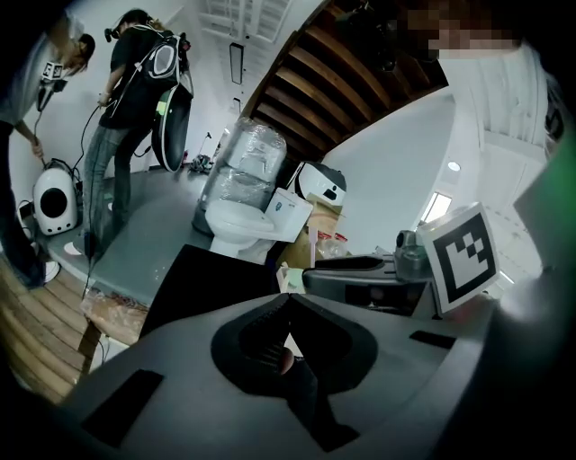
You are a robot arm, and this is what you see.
Pixel [183, 239] vs pixel [298, 188]: is the first one nearer the camera? Yes or no?
Yes
How far is pixel [224, 118] away from pixel [168, 200] in m?
Roughly 4.19 m in a straight line.
From where the camera sits, does pixel [224, 118] lie nearer than pixel [242, 238]? Yes or no?
No
Which one is less deep in the scene, pixel [168, 200] or pixel [263, 117]?
Pixel [168, 200] is in front.
how far is pixel [263, 117] from pixel [183, 239] in real life
Measure in m.
Estimated: 1.94 m.
Give an estimate of the distance between pixel [298, 188] and pixel [193, 138]. Measure in m.
Just about 3.50 m.
What is the depth value of pixel [193, 138] in m?
Maybe 2.74 m.
